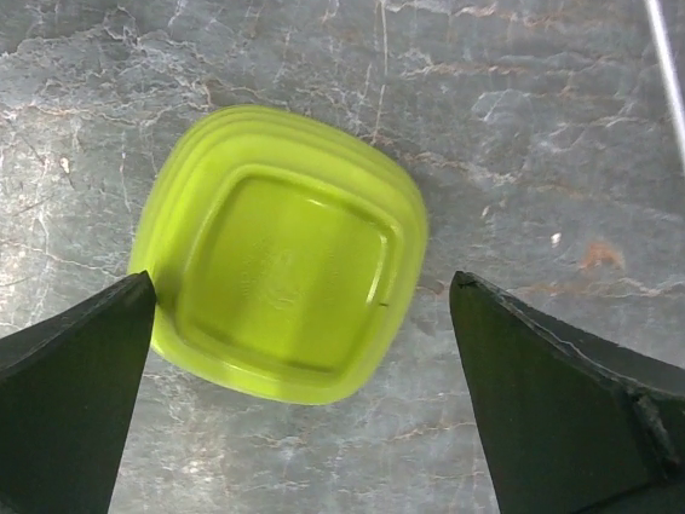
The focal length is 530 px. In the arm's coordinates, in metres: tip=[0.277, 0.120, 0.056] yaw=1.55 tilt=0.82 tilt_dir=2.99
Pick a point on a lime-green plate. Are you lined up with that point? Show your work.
Lime-green plate: pixel (282, 235)
Going straight down, the gripper lands at: (299, 281)
Offset right in the picture ≈ -0.005 m
Offset up in the picture ≈ 0.013 m
Picture right, in the arm's axes = (cos(yaw), sin(yaw)) = (cos(1.55), sin(1.55)) = (0.021, 1.000)
Picture up, in the arm's axes = (-sin(yaw), cos(yaw)) = (-1.000, 0.021)
Move = offset right * picture right + offset up * picture up = -0.005 * (0.021, 1.000) + 0.013 * (-1.000, 0.021) = (-0.013, -0.005) m
Target = tip + move = (0.277, 0.120) + (-0.013, -0.005) = (0.264, 0.115) m
Distance to move = sqrt((-0.013)^2 + (-0.005)^2) = 0.014 m
Lined up (within 0.02 m)? 0.014 < 0.02, so yes
